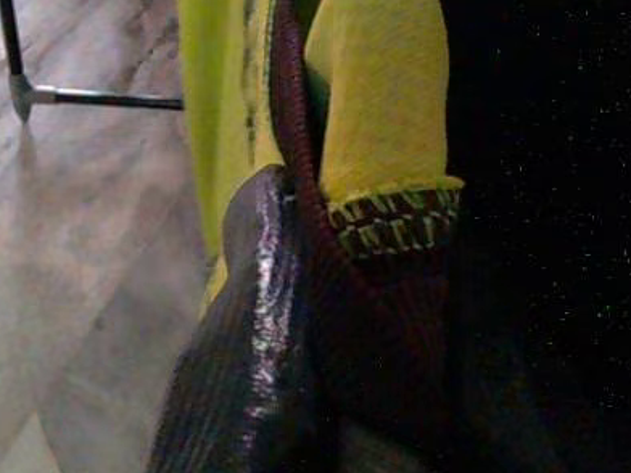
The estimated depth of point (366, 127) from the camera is 67 mm.
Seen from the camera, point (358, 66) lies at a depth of 69 mm.
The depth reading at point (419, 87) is 69 mm.
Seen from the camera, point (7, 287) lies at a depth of 794 mm.
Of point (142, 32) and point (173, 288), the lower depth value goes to point (173, 288).
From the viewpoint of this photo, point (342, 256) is 63 mm away.
